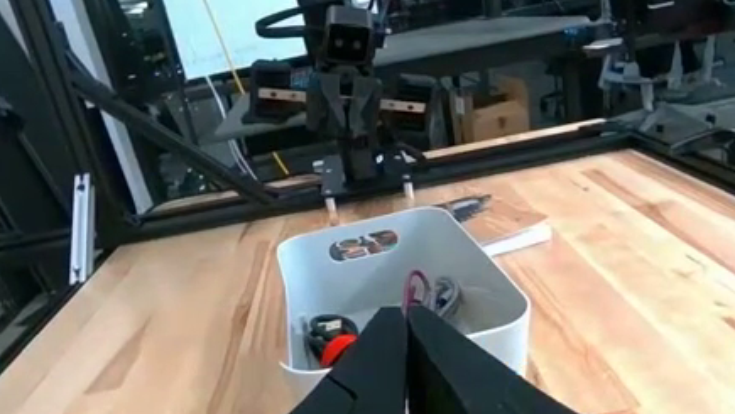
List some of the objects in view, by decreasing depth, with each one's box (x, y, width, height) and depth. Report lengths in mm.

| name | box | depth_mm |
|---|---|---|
| cardboard box | [451, 76, 80, 68] | 3291 |
| white plastic strip | [483, 223, 70, 36] | 542 |
| white plastic bin | [277, 208, 254, 194] | 463 |
| coiled gray cable | [404, 270, 59, 48] | 426 |

